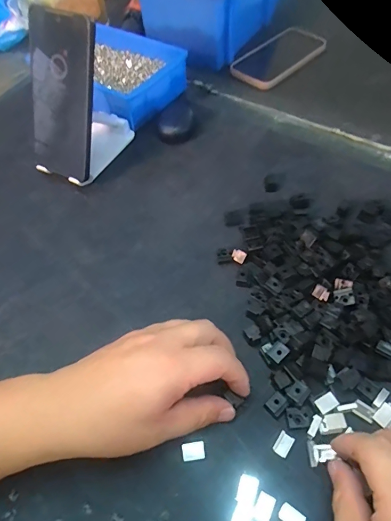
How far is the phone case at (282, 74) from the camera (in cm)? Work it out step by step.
Edges: (242, 81), (315, 34)
Real size ~ 13.7 cm
Size in the image = sqrt((315 - 242)**2 + (81 - 34)**2) = 87 px
Focal length ~ 380 px
Depth = focal length * real size / size in the image = 380 * 13.7 / 87 = 59.8 cm
